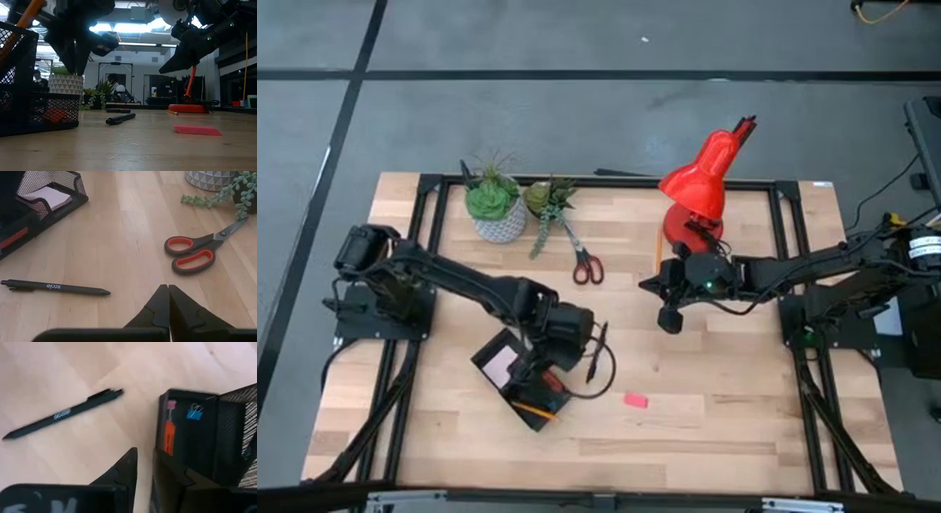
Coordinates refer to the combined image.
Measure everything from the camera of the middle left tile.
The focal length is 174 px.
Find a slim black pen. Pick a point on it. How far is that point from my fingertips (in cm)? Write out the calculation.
Where the fingertips would meet: pixel (168, 297), depth: about 10.9 cm
Slim black pen: pixel (55, 287), depth: about 22.5 cm
Forward = object depth - fingertip depth = 22.5 - 10.9 = 11.6 cm
Right of the fingertips: about -13.6 cm
Down from the fingertips: about 0.8 cm
Distance = sqrt(forward^2 + right^2 + down^2) = sqrt(11.6^2 + (-13.6)^2 + 0.8^2) = 17.9 cm
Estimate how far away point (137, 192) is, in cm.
37.8
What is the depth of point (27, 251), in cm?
27.1
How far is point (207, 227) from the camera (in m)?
0.32
